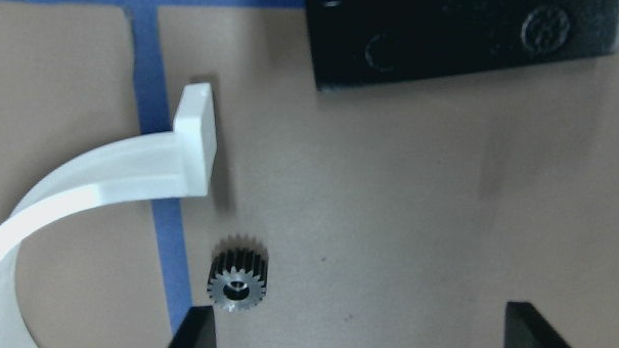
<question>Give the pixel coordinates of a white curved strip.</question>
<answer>(93, 184)</answer>
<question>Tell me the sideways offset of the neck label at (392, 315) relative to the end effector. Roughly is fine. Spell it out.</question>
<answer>no neck label visible</answer>
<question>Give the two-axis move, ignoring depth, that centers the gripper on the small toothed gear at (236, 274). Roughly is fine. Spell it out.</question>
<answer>left forty-two millimetres and up ten millimetres</answer>
